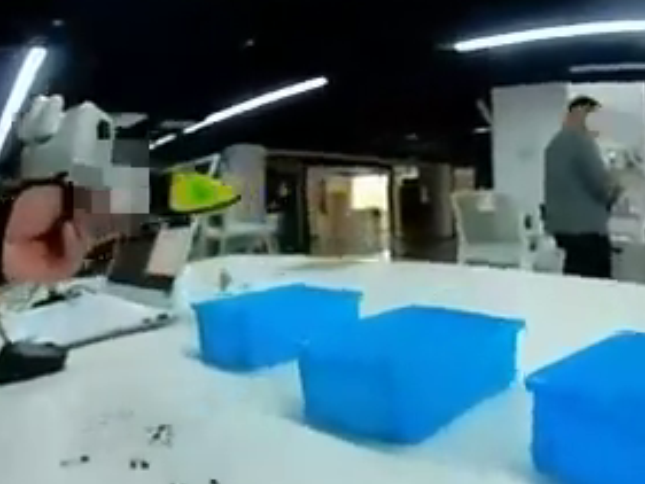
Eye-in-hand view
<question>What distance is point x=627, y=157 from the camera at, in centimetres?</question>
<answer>About 333.3 cm.</answer>
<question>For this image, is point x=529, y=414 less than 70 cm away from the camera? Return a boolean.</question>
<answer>True</answer>
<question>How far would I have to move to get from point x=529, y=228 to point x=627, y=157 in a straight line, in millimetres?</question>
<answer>Around 1683 mm, point to point.</answer>
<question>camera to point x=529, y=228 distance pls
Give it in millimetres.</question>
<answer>About 2493 mm from the camera.</answer>
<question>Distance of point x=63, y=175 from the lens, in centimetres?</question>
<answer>About 33.6 cm.</answer>
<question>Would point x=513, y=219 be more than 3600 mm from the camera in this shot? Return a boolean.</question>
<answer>False</answer>
